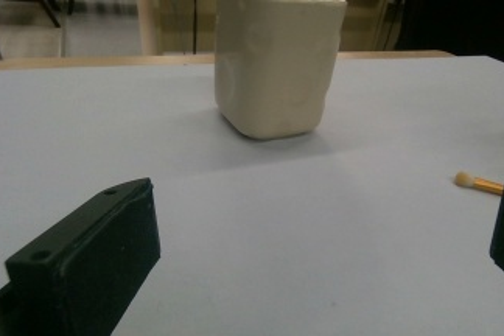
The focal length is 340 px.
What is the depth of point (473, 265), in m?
0.21
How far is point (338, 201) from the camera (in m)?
0.24
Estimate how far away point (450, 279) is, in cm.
19.6
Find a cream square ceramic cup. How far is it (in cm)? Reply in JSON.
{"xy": [279, 66], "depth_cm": 24.0}
